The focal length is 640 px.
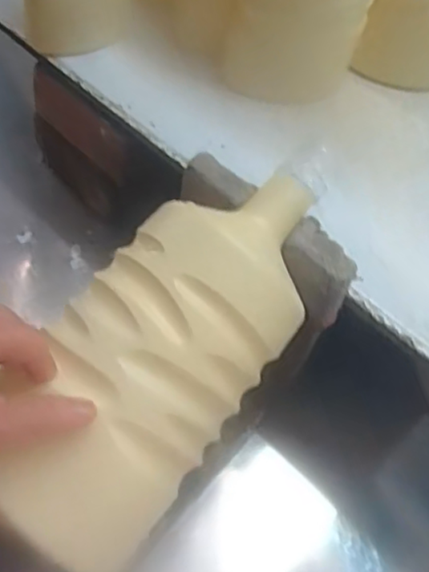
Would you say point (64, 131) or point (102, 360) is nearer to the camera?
point (102, 360)

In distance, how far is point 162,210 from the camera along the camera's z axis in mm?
370

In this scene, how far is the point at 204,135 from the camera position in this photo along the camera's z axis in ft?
1.470

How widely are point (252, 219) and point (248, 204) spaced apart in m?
0.013

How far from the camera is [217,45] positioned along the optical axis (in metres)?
0.448

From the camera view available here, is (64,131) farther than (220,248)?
Yes

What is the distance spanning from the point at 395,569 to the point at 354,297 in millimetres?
171

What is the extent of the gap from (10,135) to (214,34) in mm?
239

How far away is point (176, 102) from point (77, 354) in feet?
0.711

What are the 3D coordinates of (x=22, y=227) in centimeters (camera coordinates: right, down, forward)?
(-16.4, -5.1, 53.3)

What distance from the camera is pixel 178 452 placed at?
33.2 cm

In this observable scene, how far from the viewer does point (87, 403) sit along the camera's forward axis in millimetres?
309

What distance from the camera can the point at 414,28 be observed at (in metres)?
0.480

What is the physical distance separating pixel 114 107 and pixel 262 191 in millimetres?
151

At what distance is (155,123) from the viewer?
1.470 feet

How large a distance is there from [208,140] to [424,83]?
20.4 cm

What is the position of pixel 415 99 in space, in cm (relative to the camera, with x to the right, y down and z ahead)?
(16.3, -15.3, 51.6)

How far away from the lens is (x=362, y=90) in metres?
0.511

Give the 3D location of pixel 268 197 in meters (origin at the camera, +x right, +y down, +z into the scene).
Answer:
(0.031, -0.053, 0.371)

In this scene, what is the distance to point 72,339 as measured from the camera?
0.330 m
